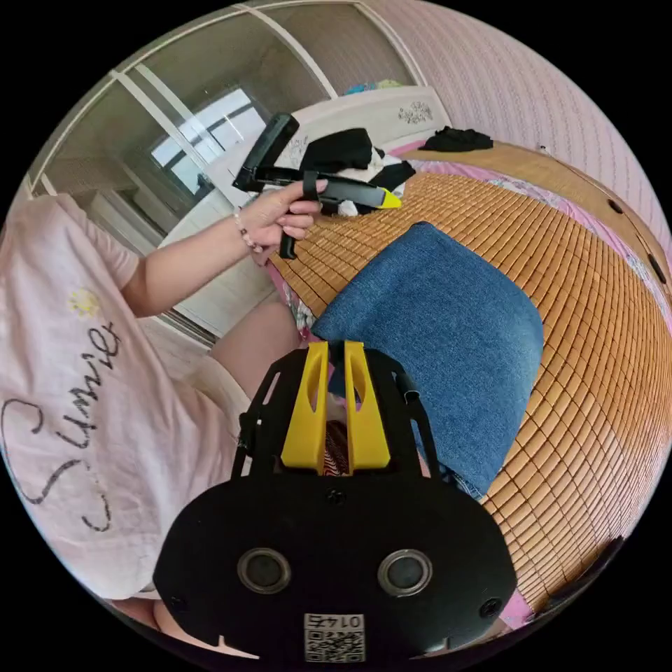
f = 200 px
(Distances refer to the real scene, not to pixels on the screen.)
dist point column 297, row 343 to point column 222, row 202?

98.2 cm

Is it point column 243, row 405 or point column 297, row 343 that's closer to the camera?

Point column 243, row 405

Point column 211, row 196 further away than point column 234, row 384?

Yes

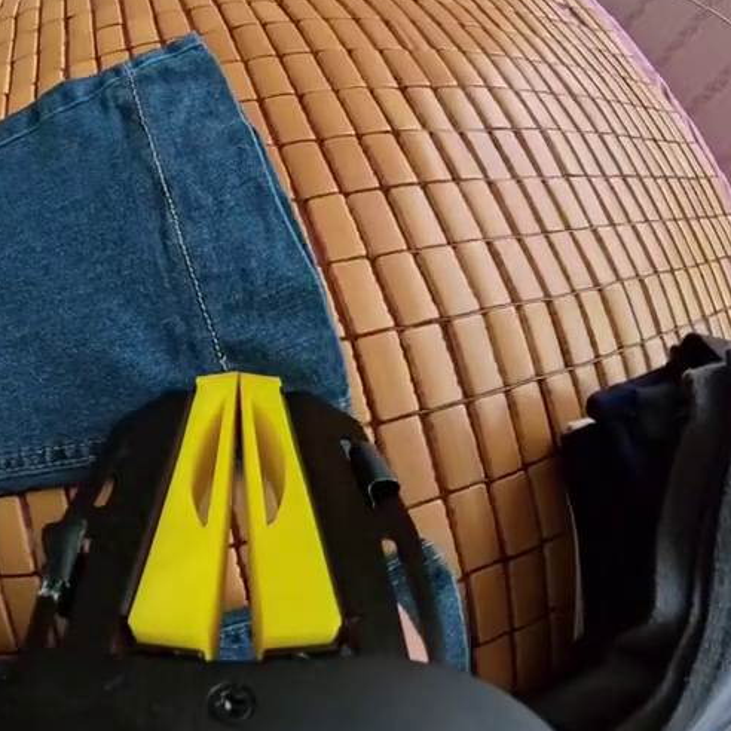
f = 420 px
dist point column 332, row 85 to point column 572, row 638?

34.8 cm

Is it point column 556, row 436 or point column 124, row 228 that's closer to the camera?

Point column 124, row 228

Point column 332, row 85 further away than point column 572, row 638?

Yes

